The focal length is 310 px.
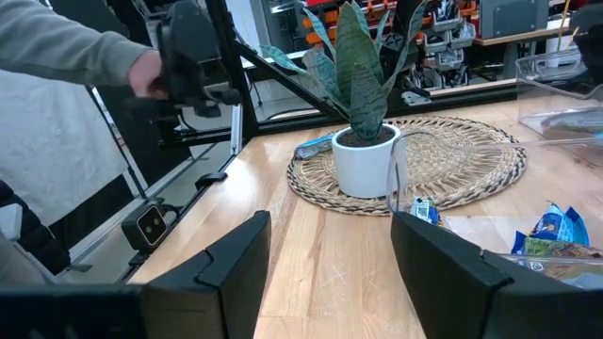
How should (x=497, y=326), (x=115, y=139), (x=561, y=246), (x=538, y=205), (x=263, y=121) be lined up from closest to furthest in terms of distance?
1. (x=497, y=326)
2. (x=561, y=246)
3. (x=538, y=205)
4. (x=263, y=121)
5. (x=115, y=139)

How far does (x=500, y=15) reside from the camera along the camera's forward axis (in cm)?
190.0

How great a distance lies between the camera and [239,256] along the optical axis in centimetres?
6.9

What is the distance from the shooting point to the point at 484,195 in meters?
0.375

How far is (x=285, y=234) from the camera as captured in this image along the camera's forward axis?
15.42 inches

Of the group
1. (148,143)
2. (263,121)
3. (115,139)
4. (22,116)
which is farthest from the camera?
(148,143)

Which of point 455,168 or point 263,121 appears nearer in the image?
point 455,168

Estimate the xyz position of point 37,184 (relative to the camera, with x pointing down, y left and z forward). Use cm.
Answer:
(8.1, 169.6, 193.3)

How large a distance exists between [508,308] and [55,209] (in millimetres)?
2618

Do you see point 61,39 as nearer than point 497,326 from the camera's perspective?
No

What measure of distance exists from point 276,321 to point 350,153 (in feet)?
0.757

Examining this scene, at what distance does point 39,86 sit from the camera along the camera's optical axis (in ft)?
6.599

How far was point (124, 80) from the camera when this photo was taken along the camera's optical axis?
0.411 meters

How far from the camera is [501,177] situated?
0.400 meters

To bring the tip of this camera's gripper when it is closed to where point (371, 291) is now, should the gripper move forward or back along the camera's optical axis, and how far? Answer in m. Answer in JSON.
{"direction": "forward", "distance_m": 0.175}

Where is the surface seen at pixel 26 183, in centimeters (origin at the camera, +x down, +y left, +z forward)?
(7.2, 170.9, 187.4)

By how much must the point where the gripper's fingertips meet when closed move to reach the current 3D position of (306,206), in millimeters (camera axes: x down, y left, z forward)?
(33, 2, 334)

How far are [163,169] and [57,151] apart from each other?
38.36 inches

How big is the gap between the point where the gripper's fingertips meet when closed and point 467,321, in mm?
53

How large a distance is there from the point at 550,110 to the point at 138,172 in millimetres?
2884

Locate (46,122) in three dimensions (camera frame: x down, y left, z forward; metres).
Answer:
(-0.328, 1.712, 2.024)

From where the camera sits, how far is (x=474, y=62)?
2.195 metres

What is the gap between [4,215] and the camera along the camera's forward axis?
1.039 m

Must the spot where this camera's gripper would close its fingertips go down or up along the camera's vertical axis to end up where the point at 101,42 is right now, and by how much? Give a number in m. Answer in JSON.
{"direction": "up", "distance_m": 0.191}

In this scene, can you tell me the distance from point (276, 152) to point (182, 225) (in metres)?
0.273

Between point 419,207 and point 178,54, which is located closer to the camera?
point 419,207

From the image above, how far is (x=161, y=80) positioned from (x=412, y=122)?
49.6cm
